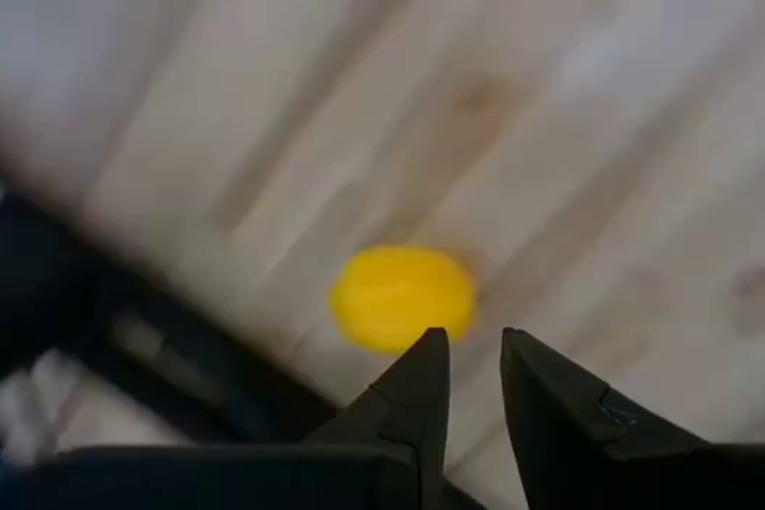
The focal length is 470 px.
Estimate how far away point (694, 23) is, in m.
0.19
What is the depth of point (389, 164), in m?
0.22
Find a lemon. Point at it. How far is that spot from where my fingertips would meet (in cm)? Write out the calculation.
Where the fingertips would meet: at (476, 347), depth ≈ 11.0 cm
Lemon: at (402, 296), depth ≈ 19.7 cm
Forward = object depth - fingertip depth = 19.7 - 11.0 = 8.7 cm
Right of the fingertips ≈ -2.3 cm
Down from the fingertips ≈ -0.6 cm
Total distance = sqrt(forward^2 + right^2 + down^2) = sqrt(8.7^2 + (-2.3)^2 + (-0.6)^2) = 9.0 cm
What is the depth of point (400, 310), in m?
0.20
